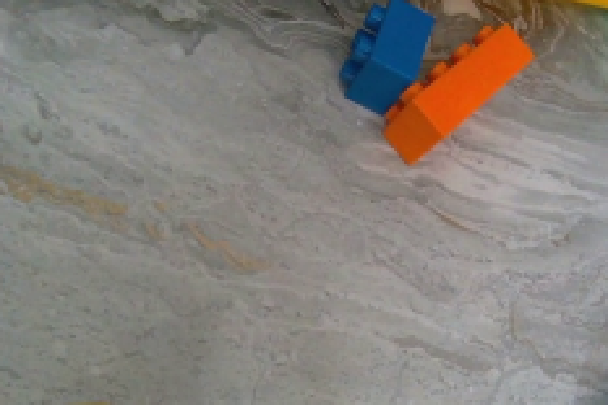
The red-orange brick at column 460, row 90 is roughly 2 cm across.
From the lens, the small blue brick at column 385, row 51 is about 18 cm away.
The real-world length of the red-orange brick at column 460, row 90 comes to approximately 7 cm.
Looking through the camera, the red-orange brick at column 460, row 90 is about 19 cm away.
